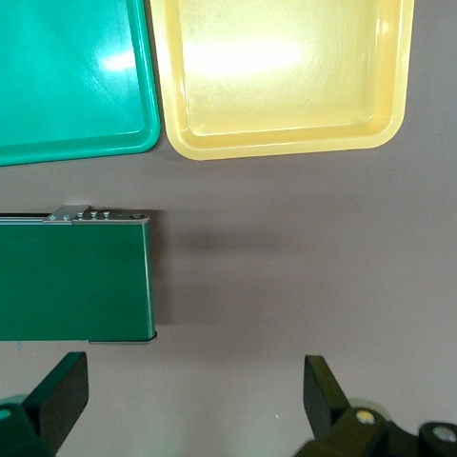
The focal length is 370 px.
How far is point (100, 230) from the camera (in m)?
0.403
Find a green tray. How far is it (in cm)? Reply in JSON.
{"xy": [27, 81], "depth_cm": 41.5}
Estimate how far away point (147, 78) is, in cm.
39.6
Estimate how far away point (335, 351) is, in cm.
54.2
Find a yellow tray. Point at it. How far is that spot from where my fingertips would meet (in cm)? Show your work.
Where the fingertips would meet: at (199, 364), depth: about 16.4 cm
Yellow tray: at (270, 76), depth: about 41.6 cm
Ahead = object depth - fingertip depth = 41.6 - 16.4 = 25.2 cm
Right of the fingertips: about 6.5 cm
Down from the fingertips: about -23.4 cm
Distance = sqrt(ahead^2 + right^2 + down^2) = sqrt(25.2^2 + 6.5^2 + (-23.4)^2) = 35.0 cm
